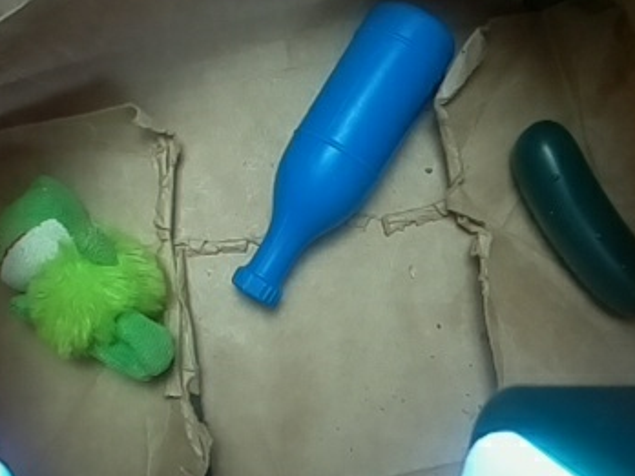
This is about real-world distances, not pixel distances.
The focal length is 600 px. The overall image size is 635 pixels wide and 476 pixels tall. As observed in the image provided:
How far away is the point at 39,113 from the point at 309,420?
0.149m

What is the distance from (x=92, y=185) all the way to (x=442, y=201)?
12.7 centimetres

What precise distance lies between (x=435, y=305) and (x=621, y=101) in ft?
0.310

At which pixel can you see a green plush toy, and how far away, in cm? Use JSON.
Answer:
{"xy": [81, 279], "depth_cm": 17.8}

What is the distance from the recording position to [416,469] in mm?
210

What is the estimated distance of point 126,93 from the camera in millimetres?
219

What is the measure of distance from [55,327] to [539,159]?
0.548 feet

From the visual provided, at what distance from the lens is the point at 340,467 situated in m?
0.208

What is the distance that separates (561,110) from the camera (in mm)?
226

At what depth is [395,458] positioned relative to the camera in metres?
0.210

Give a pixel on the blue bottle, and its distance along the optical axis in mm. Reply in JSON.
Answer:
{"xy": [349, 141], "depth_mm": 199}

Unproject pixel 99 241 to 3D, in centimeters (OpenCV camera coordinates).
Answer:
(-6.7, 0.1, 18.2)

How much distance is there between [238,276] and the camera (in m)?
0.202

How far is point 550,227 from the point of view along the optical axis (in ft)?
0.702

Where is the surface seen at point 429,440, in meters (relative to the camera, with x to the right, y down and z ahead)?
(0.039, 0.069, 0.212)

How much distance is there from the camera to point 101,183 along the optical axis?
212 mm
